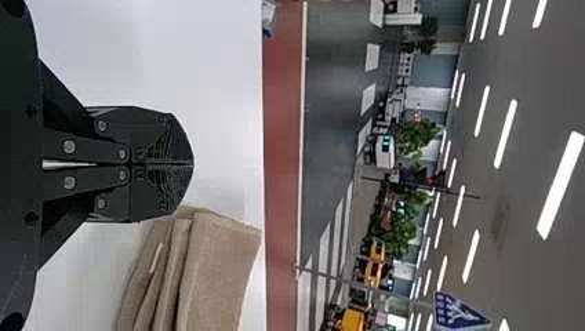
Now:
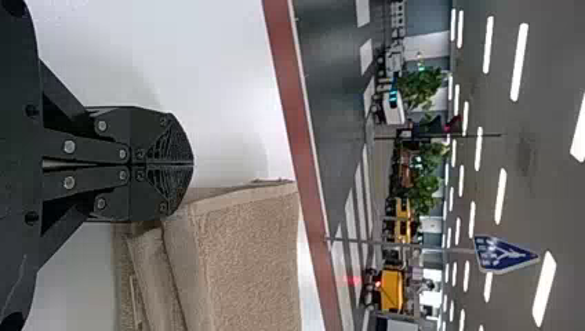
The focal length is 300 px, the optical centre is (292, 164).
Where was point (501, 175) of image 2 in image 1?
[474, 236]
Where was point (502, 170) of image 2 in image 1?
[476, 231]
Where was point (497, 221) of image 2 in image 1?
[464, 280]
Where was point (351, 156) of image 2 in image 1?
[336, 189]
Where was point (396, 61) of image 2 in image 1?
[396, 108]
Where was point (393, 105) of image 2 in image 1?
[385, 149]
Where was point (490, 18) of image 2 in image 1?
[487, 87]
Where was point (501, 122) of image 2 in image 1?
[482, 185]
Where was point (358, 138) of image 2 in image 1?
[346, 174]
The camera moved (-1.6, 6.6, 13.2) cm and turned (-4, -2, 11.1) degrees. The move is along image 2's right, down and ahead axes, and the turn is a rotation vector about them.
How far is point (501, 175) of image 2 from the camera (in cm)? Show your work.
Match in image 1: (474, 236)
Lens distortion: small
Corrected for the turn = (474, 236) rotated by (4, 2, -11.1) degrees = (495, 178)
Parallax in x = 495 − 501 = -6 px, too small to triangulate
Depth ≈ 588.6 cm
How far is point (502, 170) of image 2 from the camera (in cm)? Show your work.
Match in image 1: (476, 231)
Lens distortion: small
Corrected for the turn = (476, 231) rotated by (4, 2, -11.1) degrees = (497, 173)
Parallax in x = 497 − 502 = -5 px, too small to triangulate
Depth ≈ 593.7 cm
